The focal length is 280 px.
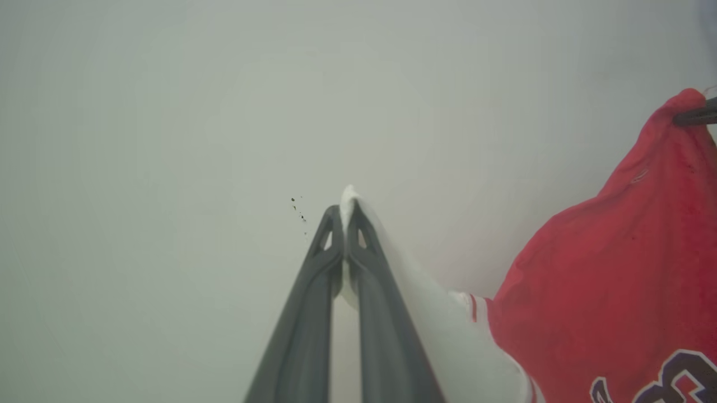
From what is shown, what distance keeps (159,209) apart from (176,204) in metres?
0.020

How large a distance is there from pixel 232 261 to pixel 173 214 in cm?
8.8

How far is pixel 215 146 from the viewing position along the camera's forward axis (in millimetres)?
317

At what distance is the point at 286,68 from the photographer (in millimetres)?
316

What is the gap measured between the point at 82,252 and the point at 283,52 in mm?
333

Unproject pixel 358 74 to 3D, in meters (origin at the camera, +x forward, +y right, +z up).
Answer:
(0.326, 0.001, 0.140)

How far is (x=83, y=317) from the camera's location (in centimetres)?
30.5

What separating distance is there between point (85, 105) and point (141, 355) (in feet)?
0.998

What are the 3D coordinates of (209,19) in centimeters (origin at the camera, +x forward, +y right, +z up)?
(30.2, -16.8, 19.5)

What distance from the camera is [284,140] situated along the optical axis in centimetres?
32.4

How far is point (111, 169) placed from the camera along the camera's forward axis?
307mm

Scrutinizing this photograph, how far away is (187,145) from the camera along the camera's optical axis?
314 millimetres

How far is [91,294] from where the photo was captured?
1.001 ft

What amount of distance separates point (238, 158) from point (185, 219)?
9.6 cm

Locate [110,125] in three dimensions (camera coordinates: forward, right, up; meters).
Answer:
(0.304, -0.287, 0.076)

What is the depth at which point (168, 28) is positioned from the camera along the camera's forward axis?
0.983 feet

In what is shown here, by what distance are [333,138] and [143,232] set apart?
250mm

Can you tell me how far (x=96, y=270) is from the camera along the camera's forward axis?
305mm
